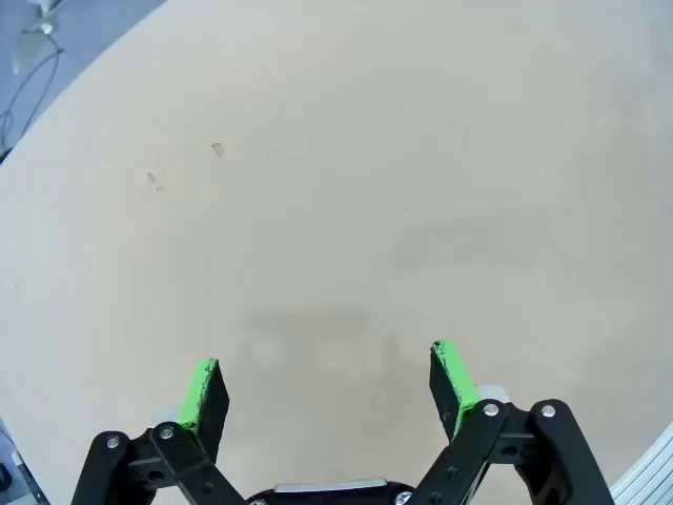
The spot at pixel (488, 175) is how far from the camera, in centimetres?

I'd estimate 25.2 centimetres.

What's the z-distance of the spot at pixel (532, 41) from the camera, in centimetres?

25.9 centimetres from the camera.

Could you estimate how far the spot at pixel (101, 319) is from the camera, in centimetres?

Maybe 26.6 centimetres.

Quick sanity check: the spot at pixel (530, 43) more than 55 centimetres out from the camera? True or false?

False

